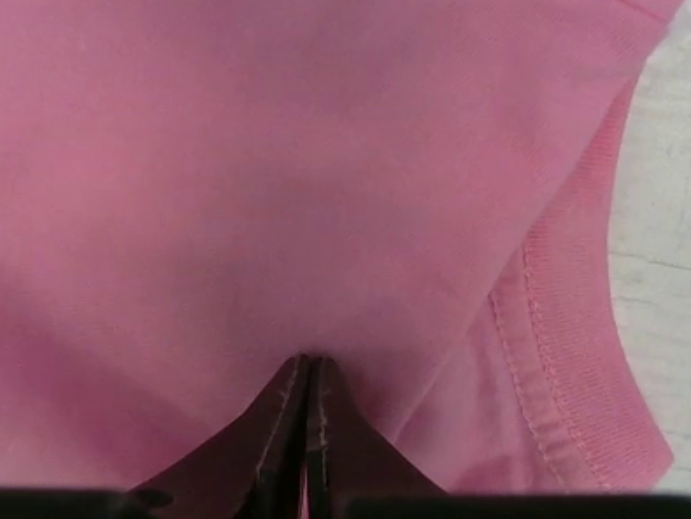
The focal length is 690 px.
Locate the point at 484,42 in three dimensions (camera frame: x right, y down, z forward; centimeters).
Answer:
(2.6, -4.0, 13.1)

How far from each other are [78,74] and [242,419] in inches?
3.10

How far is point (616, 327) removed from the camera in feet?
0.481

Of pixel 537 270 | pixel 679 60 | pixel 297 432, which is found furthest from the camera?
pixel 537 270

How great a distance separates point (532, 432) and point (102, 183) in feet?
0.358

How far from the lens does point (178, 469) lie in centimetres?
8.6

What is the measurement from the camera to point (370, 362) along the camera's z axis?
15.2cm

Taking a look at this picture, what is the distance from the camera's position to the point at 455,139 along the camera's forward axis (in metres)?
0.136

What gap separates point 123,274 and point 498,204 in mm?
80

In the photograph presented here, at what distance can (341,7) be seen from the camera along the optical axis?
0.430 feet

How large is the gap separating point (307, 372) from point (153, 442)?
0.051 metres

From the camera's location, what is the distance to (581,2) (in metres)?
0.127

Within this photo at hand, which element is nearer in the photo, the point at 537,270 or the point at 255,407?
the point at 255,407

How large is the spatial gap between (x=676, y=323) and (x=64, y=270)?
0.131 m

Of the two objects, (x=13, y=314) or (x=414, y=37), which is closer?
(x=414, y=37)

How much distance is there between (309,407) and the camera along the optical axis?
0.116m

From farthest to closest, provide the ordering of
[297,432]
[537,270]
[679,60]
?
[537,270]
[679,60]
[297,432]

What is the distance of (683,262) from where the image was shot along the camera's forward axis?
0.140 metres

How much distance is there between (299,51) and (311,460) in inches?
3.11

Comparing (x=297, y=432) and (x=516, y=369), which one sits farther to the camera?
(x=516, y=369)

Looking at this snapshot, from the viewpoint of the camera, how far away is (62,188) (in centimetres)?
14.3

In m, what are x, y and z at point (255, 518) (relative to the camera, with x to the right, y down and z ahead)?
(-0.009, 0.025, 0.066)

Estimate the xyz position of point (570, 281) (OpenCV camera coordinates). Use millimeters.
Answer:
(49, 5, 148)
